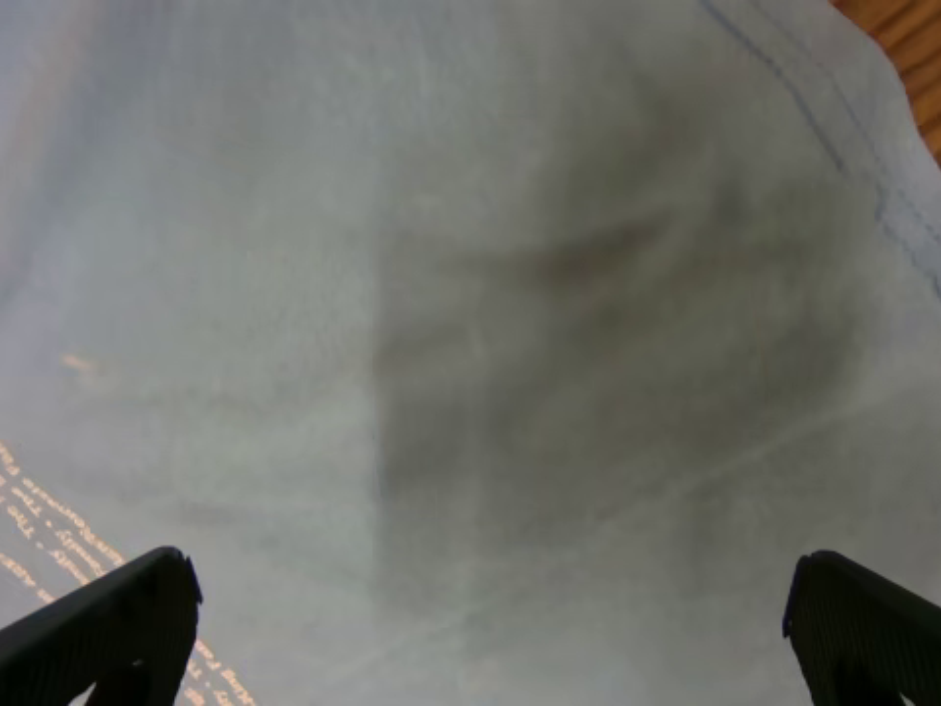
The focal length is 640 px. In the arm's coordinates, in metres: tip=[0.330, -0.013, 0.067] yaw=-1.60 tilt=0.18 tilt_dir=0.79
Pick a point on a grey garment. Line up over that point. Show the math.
Grey garment: pixel (473, 306)
Going straight down, the gripper lands at: (530, 397)
Offset right in the image: about -0.015 m
Offset up in the image: about 0.024 m
Image right, in the arm's axes = (cos(yaw), sin(yaw)) = (cos(-1.60), sin(-1.60)) = (-0.029, -1.000)
Image up, in the arm's axes = (-sin(yaw), cos(yaw)) = (1.000, -0.029)
Move = offset right * image right + offset up * image up = -0.015 * (-0.029, -1.000) + 0.024 * (1.000, -0.029) = (0.024, 0.014) m
New position = tip + move = (0.330, -0.013) + (0.024, 0.014) = (0.354, 0.001) m
Distance to move = sqrt(0.024^2 + 0.014^2) = 0.028 m
Lined up before moving (within 0.02 m)? 0.028 >= 0.02, so no
